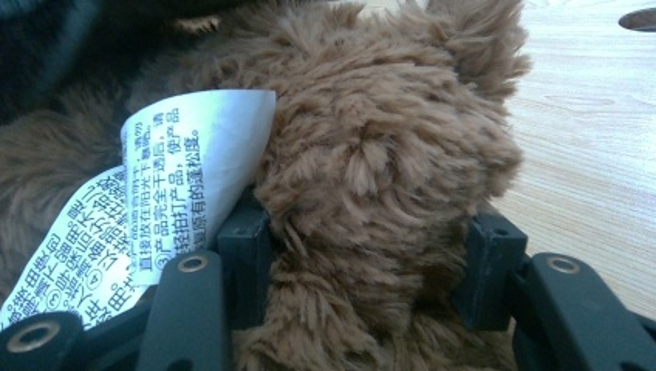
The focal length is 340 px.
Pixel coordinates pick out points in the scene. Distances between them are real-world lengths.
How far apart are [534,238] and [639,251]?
0.122 feet

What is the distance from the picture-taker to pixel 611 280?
0.133 m

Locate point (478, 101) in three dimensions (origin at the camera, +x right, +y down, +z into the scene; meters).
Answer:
(0.040, -0.022, 0.087)

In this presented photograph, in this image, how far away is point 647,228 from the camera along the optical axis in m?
0.145

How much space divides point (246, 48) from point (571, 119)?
20.3 centimetres

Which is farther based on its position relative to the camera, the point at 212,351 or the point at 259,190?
the point at 259,190

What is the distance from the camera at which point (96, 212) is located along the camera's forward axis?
9.1 cm

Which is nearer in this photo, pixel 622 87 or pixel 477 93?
pixel 477 93

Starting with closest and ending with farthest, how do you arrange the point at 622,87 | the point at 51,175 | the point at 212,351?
the point at 212,351
the point at 51,175
the point at 622,87

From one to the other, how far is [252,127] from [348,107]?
25mm

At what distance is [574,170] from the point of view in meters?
0.178

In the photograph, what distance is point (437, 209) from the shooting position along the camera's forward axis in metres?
0.083

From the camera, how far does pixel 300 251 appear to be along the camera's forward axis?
8.6 centimetres

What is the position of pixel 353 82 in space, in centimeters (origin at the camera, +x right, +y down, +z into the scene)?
(0.7, -2.7, 8.7)

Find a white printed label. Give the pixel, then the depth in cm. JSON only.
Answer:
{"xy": [178, 178], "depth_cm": 8.1}

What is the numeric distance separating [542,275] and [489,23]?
0.063 m

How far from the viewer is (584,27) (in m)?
0.289

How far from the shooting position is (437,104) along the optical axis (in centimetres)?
8.5
